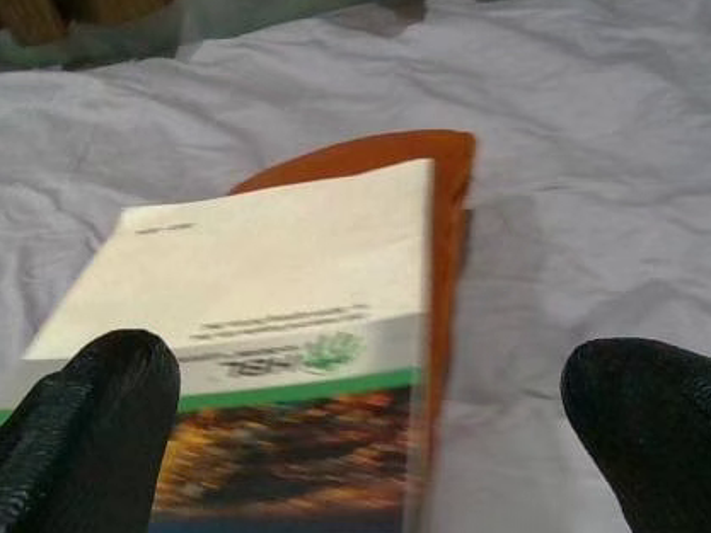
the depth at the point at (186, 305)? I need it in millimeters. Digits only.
345
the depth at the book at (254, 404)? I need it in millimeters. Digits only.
270
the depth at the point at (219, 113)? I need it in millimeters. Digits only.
857
